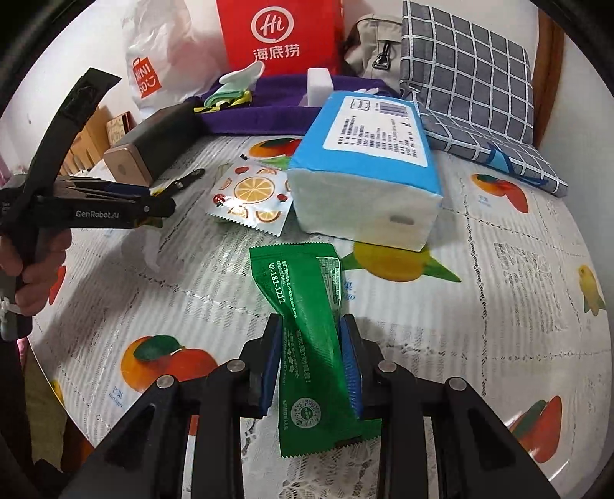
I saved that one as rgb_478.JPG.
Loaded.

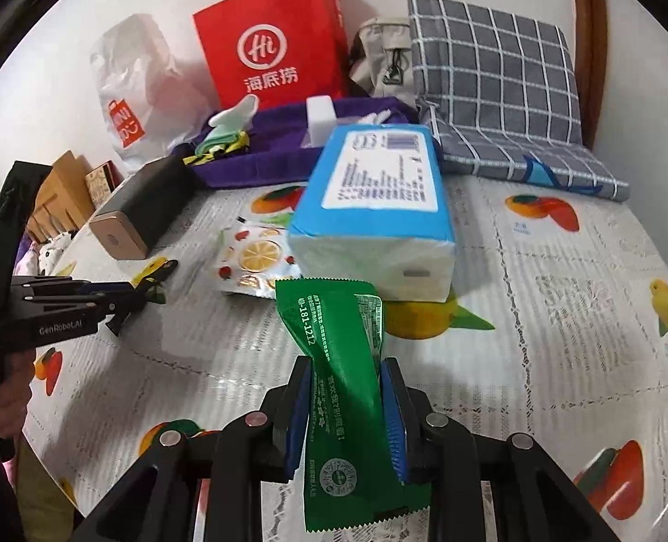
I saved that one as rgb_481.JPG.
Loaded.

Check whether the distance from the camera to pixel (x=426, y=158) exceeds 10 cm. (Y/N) Y
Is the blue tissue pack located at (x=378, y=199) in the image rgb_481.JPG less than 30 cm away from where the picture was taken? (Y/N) Y
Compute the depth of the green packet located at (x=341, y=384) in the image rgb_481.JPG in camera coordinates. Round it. ~10 cm
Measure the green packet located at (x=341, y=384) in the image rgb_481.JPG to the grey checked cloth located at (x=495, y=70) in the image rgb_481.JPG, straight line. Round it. ~43 cm
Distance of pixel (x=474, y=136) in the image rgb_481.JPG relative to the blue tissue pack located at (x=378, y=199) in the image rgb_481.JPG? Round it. ~24 cm
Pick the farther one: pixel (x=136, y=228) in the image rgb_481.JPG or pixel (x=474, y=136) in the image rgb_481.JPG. pixel (x=474, y=136) in the image rgb_481.JPG
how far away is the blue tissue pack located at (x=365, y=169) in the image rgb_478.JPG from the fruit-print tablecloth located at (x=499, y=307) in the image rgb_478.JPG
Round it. ~13 cm
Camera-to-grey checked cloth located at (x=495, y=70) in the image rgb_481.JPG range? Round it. ~27 cm
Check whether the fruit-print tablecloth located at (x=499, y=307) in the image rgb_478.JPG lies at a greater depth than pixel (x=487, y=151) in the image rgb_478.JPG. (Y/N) N
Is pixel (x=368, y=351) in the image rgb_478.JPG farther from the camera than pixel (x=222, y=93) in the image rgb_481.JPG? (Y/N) N
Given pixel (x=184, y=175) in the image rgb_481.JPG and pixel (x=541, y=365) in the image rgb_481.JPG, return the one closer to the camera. pixel (x=541, y=365) in the image rgb_481.JPG
